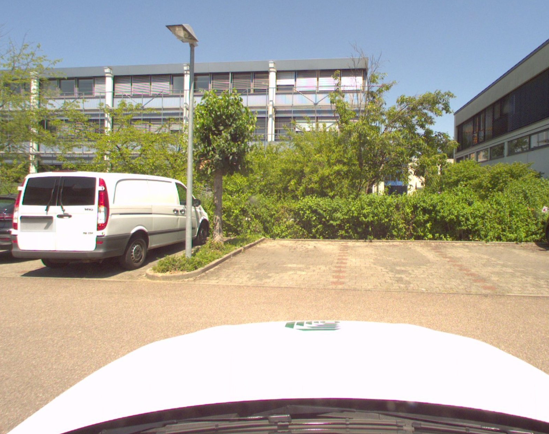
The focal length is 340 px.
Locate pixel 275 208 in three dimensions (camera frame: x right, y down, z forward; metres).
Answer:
(0.10, -0.28, 11.17)

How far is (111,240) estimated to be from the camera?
6.25m

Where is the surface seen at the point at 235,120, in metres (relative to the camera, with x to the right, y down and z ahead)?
(-0.91, -2.32, 8.12)

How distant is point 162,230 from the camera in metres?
7.85

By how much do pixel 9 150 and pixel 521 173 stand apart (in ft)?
95.8

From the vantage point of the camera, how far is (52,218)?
251 inches

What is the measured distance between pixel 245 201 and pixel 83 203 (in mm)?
5844

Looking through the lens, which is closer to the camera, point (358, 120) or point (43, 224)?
point (43, 224)

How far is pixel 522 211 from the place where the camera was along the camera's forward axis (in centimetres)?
937

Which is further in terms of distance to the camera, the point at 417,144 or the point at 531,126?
the point at 531,126

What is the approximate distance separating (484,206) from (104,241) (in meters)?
10.3

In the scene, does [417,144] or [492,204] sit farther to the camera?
[417,144]

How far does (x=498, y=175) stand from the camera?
15249 mm

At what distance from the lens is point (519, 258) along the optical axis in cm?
710

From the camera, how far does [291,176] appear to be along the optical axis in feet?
38.4

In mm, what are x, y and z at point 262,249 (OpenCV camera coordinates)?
(-266, 830, 9050)

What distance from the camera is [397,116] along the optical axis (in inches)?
487

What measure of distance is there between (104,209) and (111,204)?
0.14 m

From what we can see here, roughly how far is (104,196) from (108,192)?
0.13 meters

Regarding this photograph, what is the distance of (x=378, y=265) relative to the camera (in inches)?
268

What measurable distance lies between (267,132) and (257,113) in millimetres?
13852

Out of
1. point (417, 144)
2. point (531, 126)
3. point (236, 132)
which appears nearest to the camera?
point (236, 132)

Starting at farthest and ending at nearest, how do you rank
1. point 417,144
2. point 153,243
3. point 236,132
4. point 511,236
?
point 417,144
point 511,236
point 236,132
point 153,243
